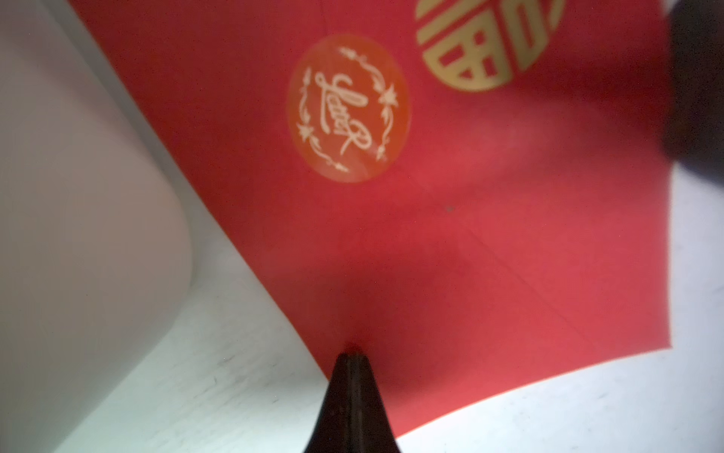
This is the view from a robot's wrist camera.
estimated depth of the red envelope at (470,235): 8 cm
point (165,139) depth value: 8 cm
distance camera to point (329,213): 8 cm
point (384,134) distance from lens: 7 cm
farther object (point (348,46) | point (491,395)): Point (491,395)
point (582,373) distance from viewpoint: 10 cm
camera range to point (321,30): 7 cm
